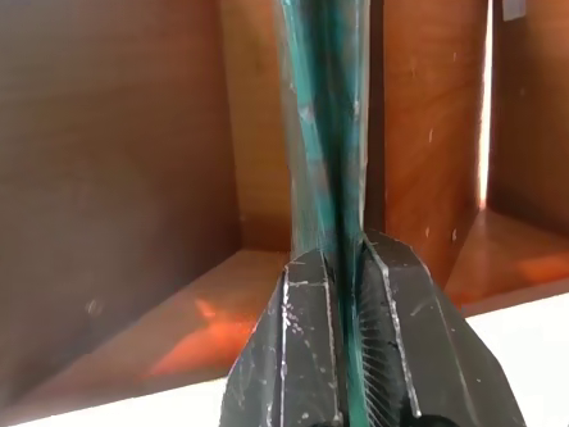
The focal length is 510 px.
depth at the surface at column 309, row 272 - 8.1 cm
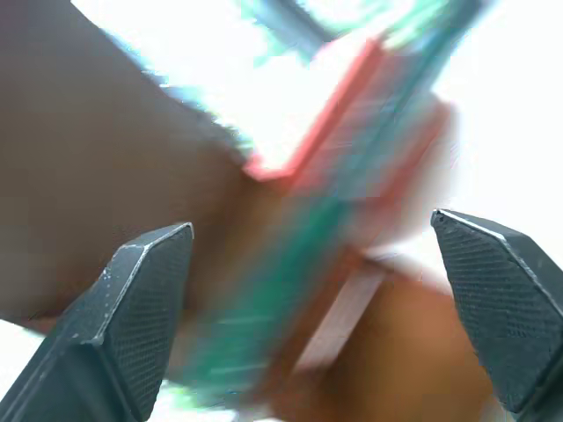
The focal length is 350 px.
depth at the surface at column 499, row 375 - 7.6 cm
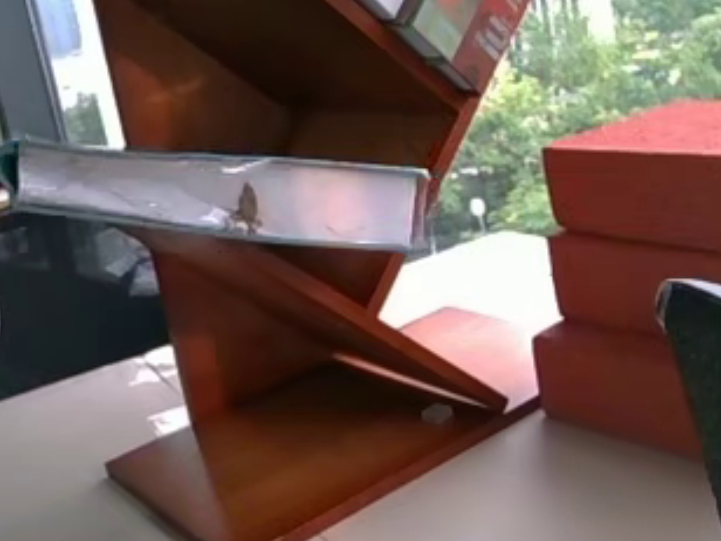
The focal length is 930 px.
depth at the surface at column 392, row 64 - 43.4 cm
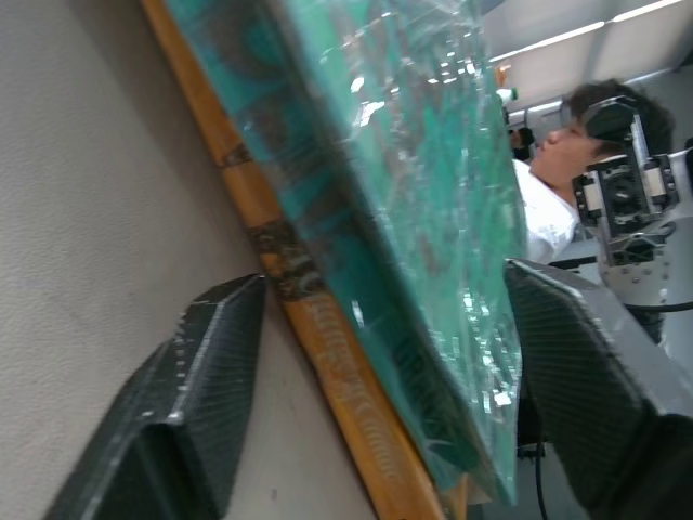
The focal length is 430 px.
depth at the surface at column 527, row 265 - 9.7 cm
